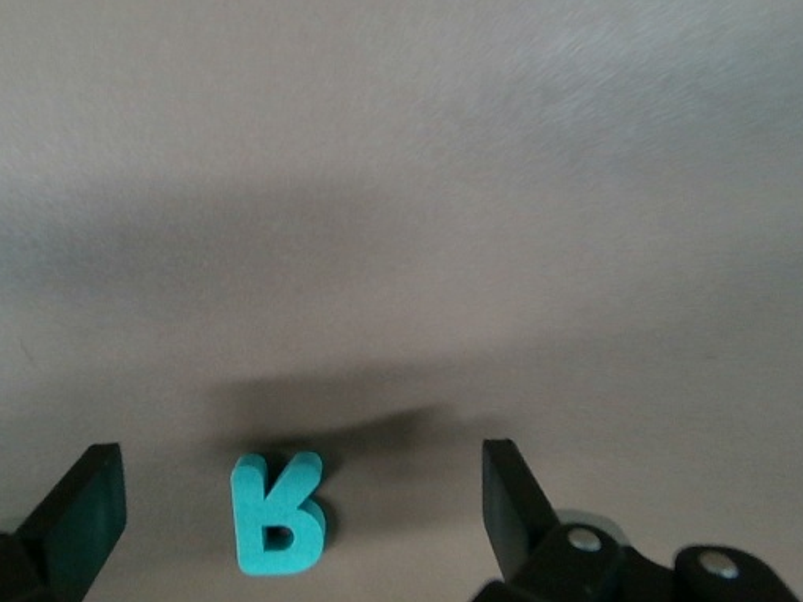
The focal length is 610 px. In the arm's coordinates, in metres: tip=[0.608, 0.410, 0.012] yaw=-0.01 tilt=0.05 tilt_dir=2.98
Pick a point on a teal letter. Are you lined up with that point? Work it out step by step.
Teal letter: at (280, 520)
Going straight down, the gripper lands at: (309, 428)
Error right in the picture ~ -0.008 m
Error up in the picture ~ -0.024 m
Picture right, in the arm's axes = (cos(yaw), sin(yaw)) = (cos(-0.01), sin(-0.01)) = (1.000, -0.010)
Picture up, in the arm's axes = (-sin(yaw), cos(yaw)) = (0.010, 1.000)
Move = error right * picture right + error up * picture up = -0.008 * (1.000, -0.010) + (-0.024) * (0.010, 1.000) = (-0.008, -0.024) m
New position = tip + move = (0.608, 0.410) + (-0.008, -0.024) = (0.600, 0.386) m
Length of the move = sqrt((-0.008)**2 + (-0.024)**2) = 0.025 m
Lined up (within 0.02 m)? 0.025 >= 0.02, so no
